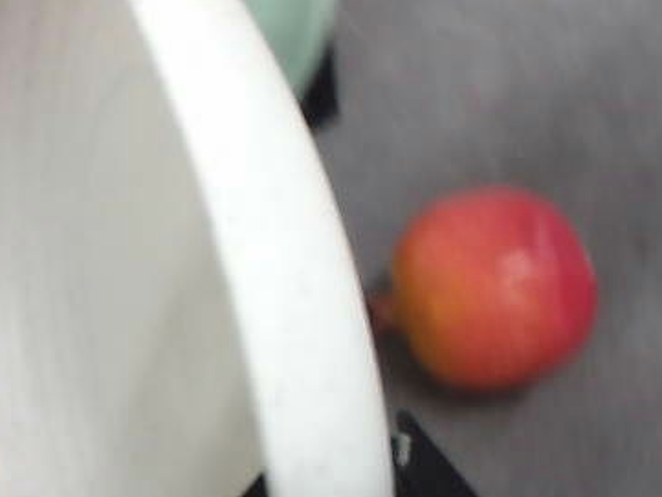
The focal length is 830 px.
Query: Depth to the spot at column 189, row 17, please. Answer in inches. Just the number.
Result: 3.5
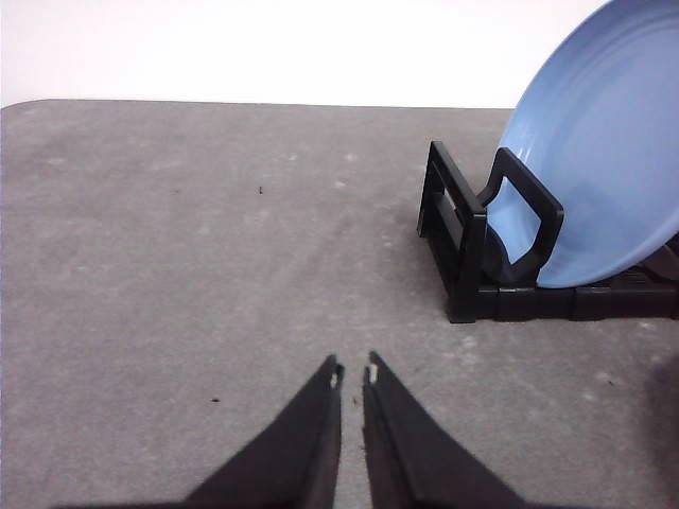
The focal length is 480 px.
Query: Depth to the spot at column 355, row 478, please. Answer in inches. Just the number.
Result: 8.6
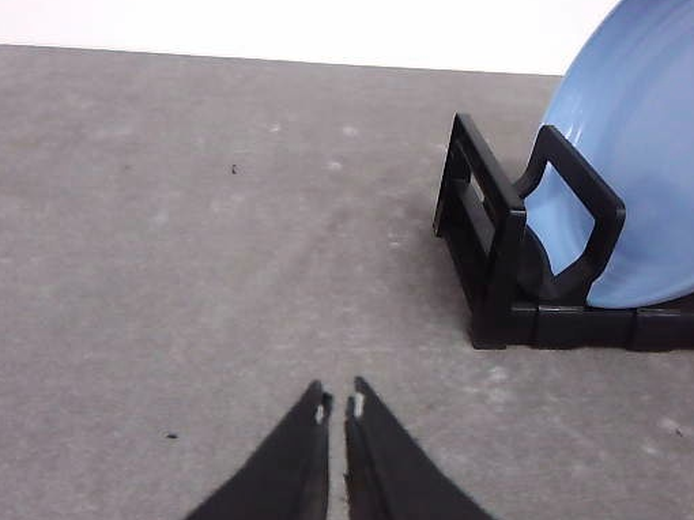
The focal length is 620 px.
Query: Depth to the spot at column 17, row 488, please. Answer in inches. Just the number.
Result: 9.0
